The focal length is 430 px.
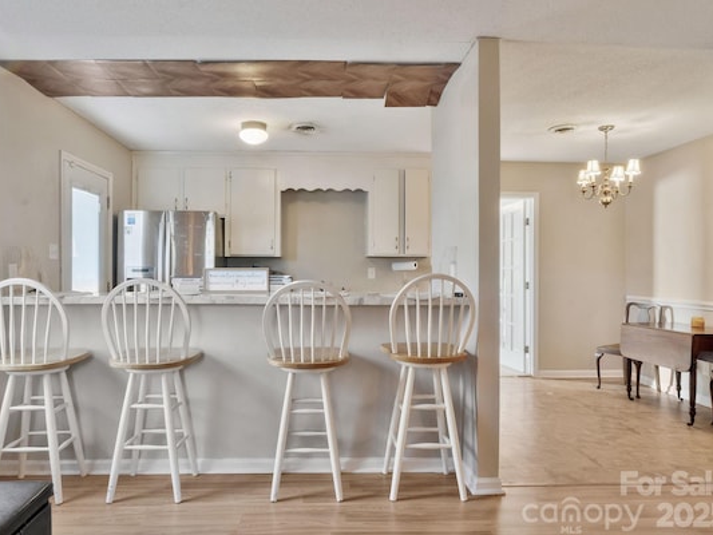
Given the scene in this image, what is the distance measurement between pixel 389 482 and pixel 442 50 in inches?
92.2

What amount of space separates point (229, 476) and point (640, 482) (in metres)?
2.22

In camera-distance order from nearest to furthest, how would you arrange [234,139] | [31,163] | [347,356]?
[347,356] → [31,163] → [234,139]

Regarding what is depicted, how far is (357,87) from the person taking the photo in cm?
271

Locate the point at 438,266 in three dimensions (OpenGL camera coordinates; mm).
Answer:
(552, 5, -2982)

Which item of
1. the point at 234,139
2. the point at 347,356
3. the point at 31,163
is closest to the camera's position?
the point at 347,356

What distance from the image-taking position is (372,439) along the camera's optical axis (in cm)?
244

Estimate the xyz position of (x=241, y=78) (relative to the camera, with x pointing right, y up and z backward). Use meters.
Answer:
(-0.70, 1.15, -2.56)

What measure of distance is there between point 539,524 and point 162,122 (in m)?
3.69

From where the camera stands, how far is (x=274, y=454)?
241cm

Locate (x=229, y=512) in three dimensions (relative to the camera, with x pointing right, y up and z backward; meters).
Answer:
(-0.59, -1.14, -1.97)

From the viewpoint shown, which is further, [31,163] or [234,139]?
[234,139]

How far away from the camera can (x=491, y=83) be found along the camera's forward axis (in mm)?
2213

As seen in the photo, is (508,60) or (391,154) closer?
(508,60)

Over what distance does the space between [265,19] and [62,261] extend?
7.58 ft

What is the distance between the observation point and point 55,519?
1871mm

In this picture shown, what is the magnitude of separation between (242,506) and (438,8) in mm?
2493

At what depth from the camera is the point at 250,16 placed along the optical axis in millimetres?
1985

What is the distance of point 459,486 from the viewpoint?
216 centimetres

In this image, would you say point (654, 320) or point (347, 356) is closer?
point (347, 356)

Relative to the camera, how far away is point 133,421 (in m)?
2.33

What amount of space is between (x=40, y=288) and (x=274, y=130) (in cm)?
234

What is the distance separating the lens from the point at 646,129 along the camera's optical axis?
12.3ft
